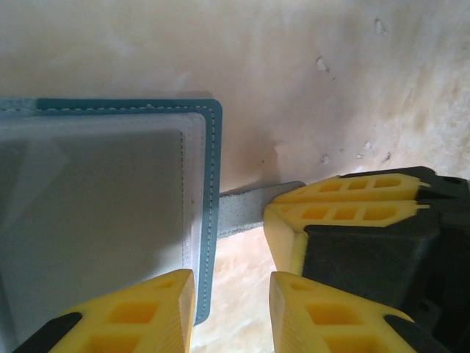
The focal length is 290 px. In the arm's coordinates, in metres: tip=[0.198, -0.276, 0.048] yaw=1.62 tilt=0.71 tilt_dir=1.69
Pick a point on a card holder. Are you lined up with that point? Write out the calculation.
Card holder: pixel (103, 213)
Spot straight below the gripper: (184, 242)
Offset right in the image ≈ -0.028 m
Offset up in the image ≈ 0.023 m
Image right, in the arm's axes = (cos(yaw), sin(yaw)) = (cos(1.62), sin(1.62)) = (-0.049, 0.999)
Image up, in the arm's axes = (-sin(yaw), cos(yaw)) = (-0.999, -0.049)
Move = offset right · image right + offset up · image up = -0.028 · (-0.049, 0.999) + 0.023 · (-0.999, -0.049) = (-0.022, -0.029) m
Goal = tip + move = (0.198, -0.276) + (-0.022, -0.029) = (0.176, -0.305) m
Length of the move = √((-0.022)² + (-0.029)²) = 0.036 m
Lined up (within 0.02 m)? 0.036 ≥ 0.02, so no
